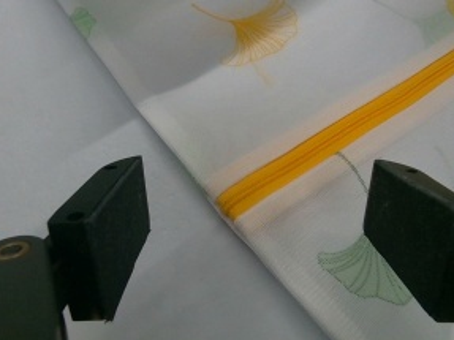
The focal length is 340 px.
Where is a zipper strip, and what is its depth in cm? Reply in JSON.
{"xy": [269, 177], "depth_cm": 14.7}
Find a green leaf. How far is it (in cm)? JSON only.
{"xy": [356, 264], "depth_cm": 13.4}
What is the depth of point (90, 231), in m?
0.072
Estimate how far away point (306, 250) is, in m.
0.136
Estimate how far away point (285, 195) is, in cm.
14.4
